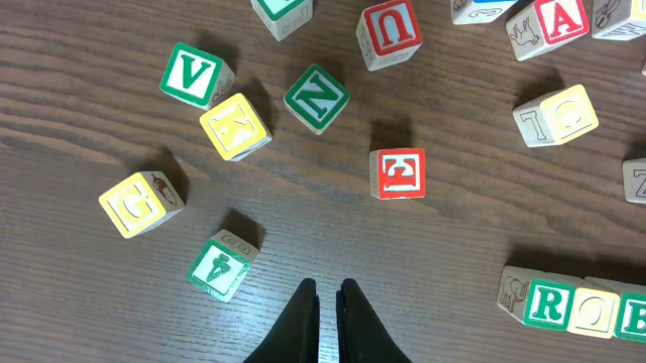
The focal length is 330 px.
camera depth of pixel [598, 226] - 236 millimeters.
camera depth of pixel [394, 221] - 230 millimeters.
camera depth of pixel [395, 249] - 231 millimeters.
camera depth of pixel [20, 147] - 218 millimeters.
